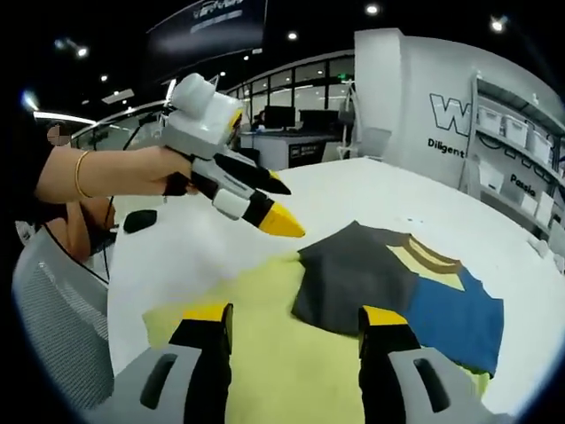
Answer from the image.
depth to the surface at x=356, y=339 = 5.8 in.
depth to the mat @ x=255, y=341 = 6.1 in.
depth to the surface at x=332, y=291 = 8.1 in.
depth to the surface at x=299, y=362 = 5.2 in.
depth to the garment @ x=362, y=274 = 8.9 in.
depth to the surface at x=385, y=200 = 17.9 in.
